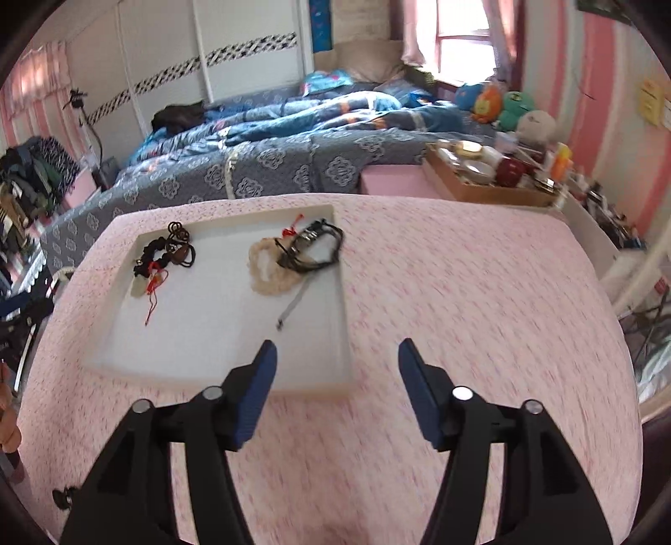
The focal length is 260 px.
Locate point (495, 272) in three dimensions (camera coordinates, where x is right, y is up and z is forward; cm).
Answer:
(21.0, 0.4, 29.6)

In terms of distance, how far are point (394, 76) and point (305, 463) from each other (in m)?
2.490

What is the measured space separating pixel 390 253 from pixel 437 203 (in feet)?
0.500

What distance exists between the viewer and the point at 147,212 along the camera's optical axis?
0.450 meters

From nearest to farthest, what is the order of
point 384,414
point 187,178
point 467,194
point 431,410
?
point 431,410 < point 384,414 < point 467,194 < point 187,178

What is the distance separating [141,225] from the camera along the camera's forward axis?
1.363 ft

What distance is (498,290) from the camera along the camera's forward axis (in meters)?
0.277

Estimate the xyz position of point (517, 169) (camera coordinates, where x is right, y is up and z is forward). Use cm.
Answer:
(39.7, 23.3, 43.1)

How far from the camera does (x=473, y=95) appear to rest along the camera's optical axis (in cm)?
94.9

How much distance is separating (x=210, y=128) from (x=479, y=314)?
168.0 centimetres

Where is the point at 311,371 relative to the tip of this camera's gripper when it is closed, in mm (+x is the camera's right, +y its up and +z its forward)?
(-25, -53, 100)

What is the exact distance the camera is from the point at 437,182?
57.5cm

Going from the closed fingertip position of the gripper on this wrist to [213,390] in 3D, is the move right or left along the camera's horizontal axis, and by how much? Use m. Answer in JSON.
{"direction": "left", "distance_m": 0.043}

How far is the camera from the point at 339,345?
0.803 feet

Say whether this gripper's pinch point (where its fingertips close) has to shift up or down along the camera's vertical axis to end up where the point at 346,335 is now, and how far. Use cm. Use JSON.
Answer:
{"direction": "down", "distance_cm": 2.2}

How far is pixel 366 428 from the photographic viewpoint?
0.631ft

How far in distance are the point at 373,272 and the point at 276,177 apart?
522 mm

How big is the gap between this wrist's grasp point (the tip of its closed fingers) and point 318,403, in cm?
11.3

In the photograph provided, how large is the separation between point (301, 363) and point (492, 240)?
12.40 inches

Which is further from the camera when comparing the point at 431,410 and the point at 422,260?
the point at 422,260

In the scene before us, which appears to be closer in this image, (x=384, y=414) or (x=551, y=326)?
(x=384, y=414)

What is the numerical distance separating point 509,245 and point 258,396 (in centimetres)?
38.8

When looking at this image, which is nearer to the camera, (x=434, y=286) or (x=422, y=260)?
(x=434, y=286)

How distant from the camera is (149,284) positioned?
29.6 centimetres

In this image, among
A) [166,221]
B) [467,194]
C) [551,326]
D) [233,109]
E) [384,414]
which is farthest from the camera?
[233,109]

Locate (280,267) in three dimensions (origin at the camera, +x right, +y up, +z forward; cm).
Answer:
(-6.5, 1.0, 29.4)

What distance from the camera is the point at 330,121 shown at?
1.104 meters
